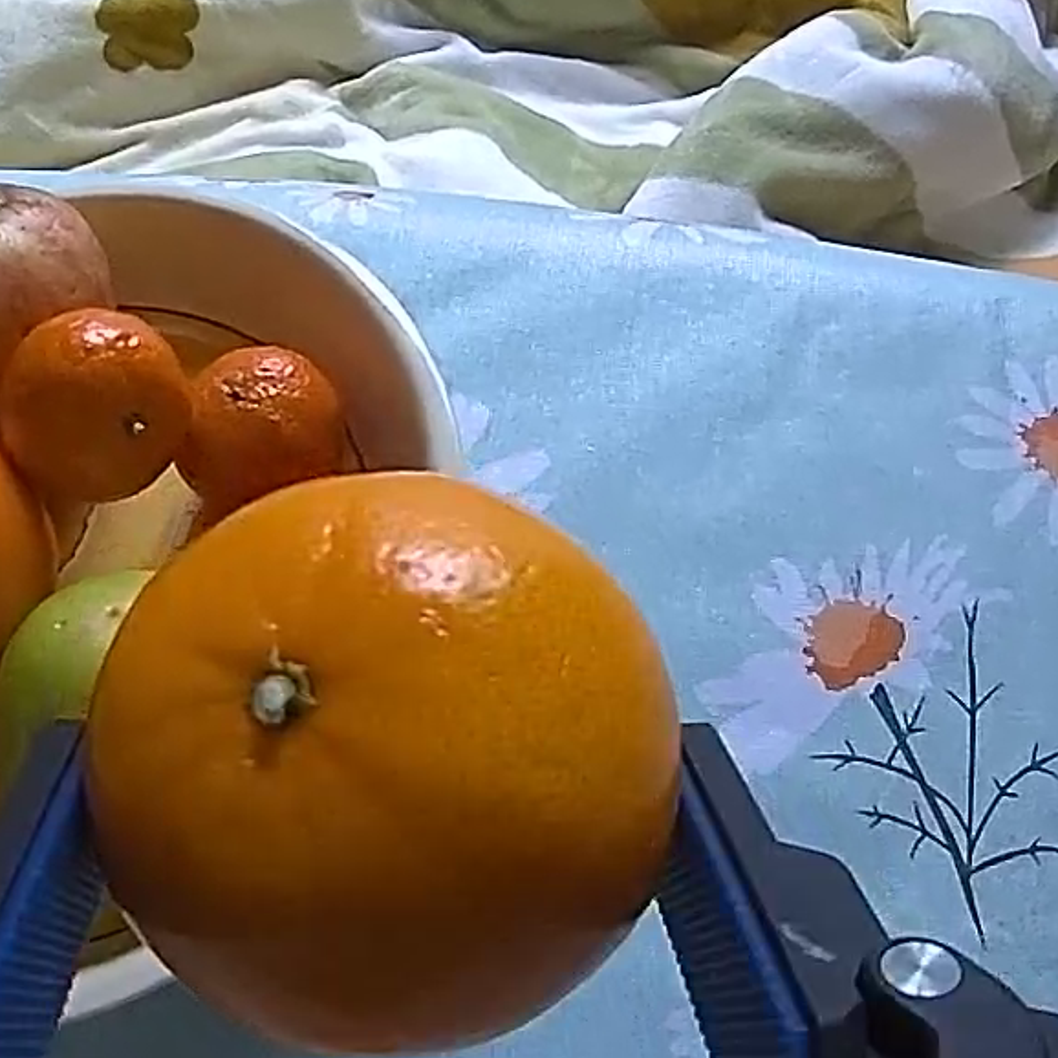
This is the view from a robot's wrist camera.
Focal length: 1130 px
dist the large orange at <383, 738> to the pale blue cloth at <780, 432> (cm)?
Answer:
18.4
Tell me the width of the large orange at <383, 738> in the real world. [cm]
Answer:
5.3
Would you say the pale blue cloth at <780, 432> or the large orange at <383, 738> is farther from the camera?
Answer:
pale blue cloth
